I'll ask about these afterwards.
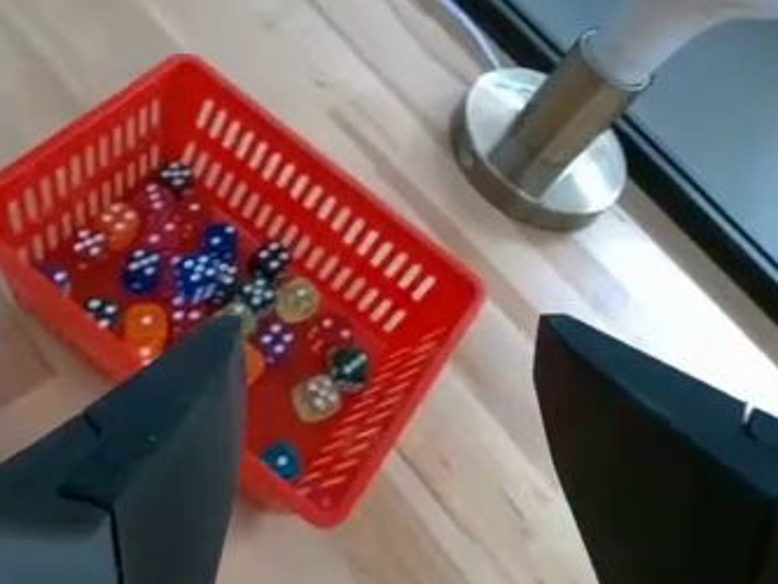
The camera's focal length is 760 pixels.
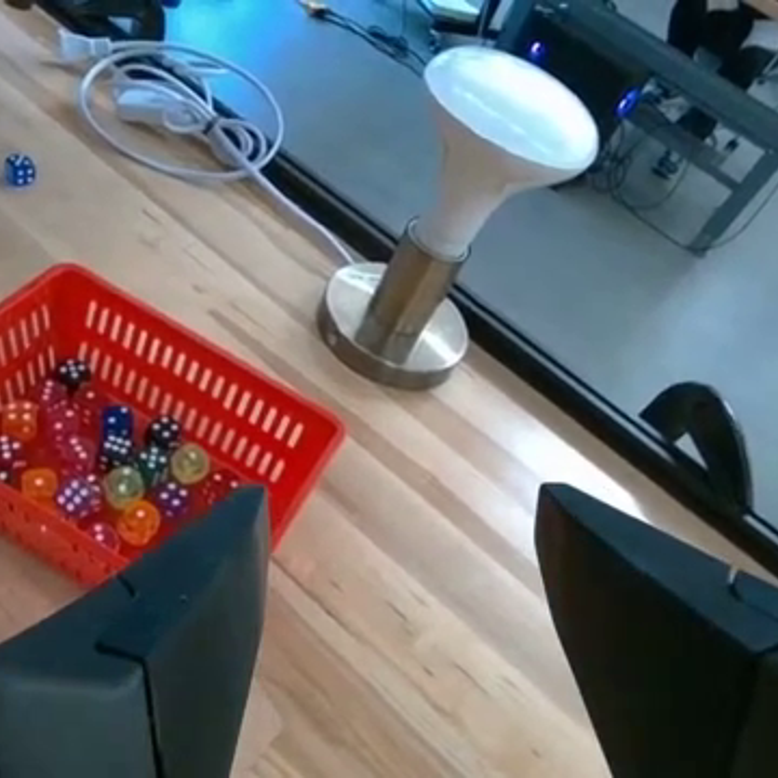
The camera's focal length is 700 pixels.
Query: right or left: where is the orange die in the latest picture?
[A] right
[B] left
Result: [B]
